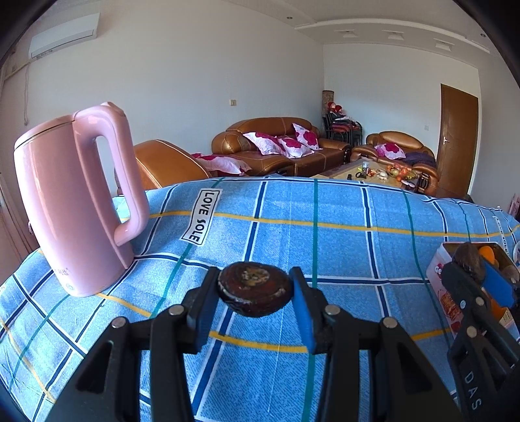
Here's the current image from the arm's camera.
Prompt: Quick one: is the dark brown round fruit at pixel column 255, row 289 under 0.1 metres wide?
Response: yep

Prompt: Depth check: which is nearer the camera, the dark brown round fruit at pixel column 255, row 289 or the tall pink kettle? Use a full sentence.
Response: The nearer to the camera, of the dark brown round fruit at pixel column 255, row 289 and the tall pink kettle, is the dark brown round fruit.

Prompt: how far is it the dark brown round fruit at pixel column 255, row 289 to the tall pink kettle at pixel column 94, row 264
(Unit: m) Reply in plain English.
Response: Straight-line distance, the dark brown round fruit at pixel column 255, row 289 to the tall pink kettle at pixel column 94, row 264: 0.211 metres.

